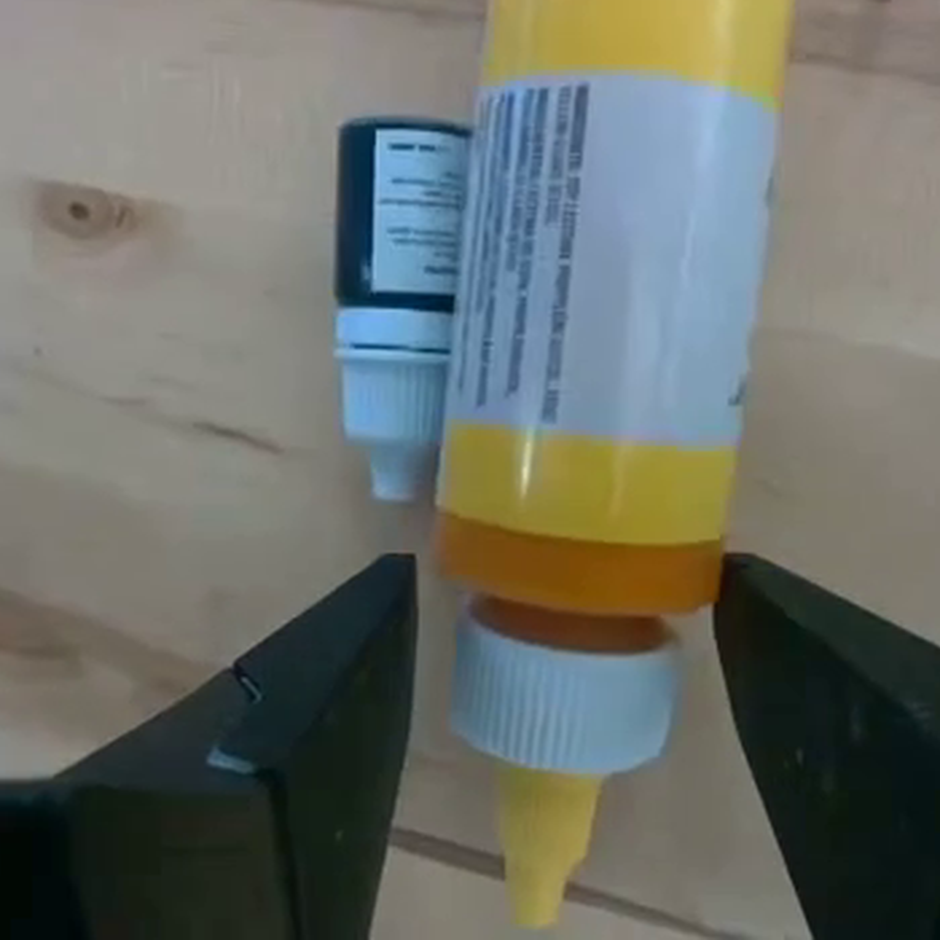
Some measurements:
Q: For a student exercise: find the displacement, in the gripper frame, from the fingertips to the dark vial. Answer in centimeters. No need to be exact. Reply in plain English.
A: That's 2 cm left, 4 cm up and 1 cm forward.
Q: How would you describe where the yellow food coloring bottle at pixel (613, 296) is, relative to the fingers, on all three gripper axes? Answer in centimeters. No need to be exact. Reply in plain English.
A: Move 0 cm right, 4 cm up and 1 cm back.
